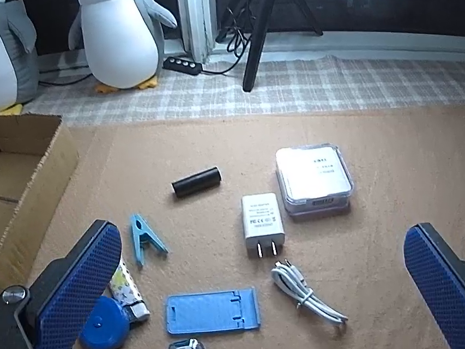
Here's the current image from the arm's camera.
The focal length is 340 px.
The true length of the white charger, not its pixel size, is 0.059 metres.
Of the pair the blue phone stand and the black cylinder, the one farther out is the black cylinder.
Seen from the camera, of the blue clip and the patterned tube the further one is the blue clip.
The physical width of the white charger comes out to 0.036 metres.
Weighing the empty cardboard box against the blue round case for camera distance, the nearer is the blue round case.
